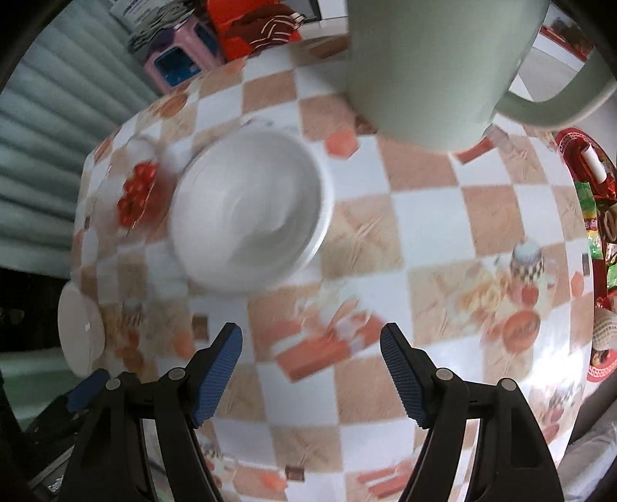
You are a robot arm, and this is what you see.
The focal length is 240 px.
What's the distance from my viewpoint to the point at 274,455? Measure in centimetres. 16.4 centimetres
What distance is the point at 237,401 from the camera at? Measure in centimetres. 17.7 centimetres
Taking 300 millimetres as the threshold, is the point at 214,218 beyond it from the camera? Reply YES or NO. NO
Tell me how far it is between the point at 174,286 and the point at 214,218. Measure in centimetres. 7.9 centimetres
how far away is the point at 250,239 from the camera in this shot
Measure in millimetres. 192 millimetres
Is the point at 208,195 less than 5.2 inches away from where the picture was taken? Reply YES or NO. NO
